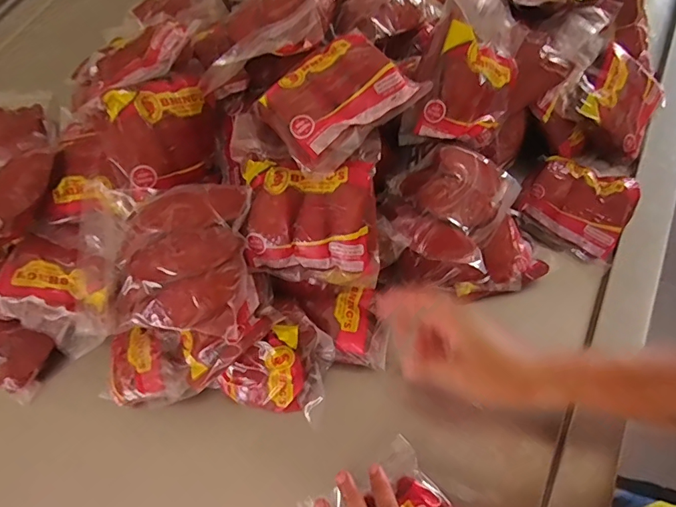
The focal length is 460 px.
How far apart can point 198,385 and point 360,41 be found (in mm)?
370

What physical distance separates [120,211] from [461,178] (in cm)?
33.5

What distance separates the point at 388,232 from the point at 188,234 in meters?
0.187

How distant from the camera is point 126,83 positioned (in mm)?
444

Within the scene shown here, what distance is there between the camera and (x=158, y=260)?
0.420m

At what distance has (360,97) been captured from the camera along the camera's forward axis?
40.0 centimetres

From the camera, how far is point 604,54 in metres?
0.555

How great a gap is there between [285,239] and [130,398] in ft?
0.782

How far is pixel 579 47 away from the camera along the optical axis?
0.550 metres

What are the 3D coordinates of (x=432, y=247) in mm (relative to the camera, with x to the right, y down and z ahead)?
(97, -6, 461)

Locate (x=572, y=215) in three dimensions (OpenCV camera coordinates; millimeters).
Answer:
(281, -45, 530)

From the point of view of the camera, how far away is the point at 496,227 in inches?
19.32

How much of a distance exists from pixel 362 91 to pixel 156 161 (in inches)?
8.04

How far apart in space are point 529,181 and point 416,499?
37.6 centimetres

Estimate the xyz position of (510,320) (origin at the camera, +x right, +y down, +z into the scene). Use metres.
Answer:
(0.206, 0.080, 0.533)

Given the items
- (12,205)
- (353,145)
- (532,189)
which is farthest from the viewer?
(532,189)

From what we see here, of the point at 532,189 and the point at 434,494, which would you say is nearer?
the point at 434,494

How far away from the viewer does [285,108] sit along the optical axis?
15.93 inches

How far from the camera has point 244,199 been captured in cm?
42.8

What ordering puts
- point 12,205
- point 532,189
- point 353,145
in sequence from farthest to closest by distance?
point 532,189
point 12,205
point 353,145

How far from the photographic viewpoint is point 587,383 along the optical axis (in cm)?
32.6

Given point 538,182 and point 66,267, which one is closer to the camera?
point 66,267

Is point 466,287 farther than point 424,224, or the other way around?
point 466,287
